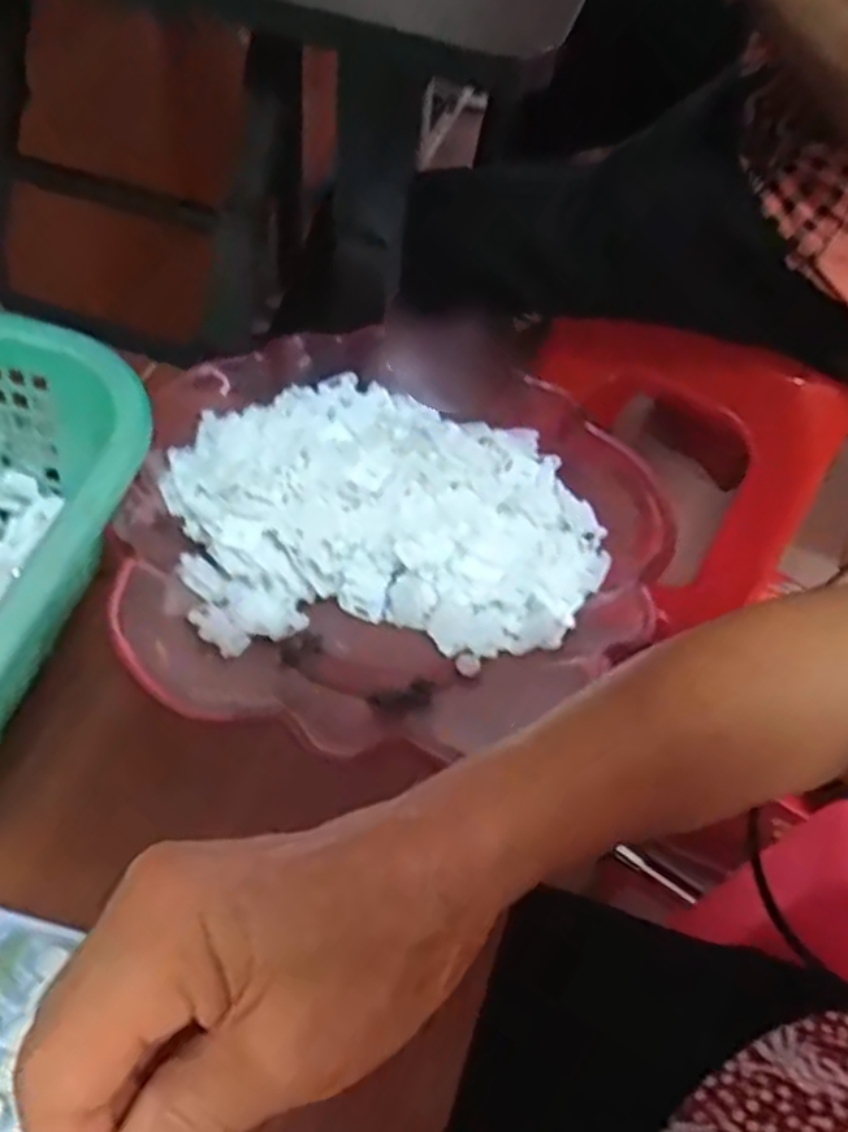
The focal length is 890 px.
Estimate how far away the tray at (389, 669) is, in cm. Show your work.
Endpoints: (114, 534), (675, 534)
True size ~ 26.5 cm
Size in pixels = 675 - 114 = 561 px
Distance = focal length * true size / size in pixels = 890 * 26.5 / 561 = 42.0 cm
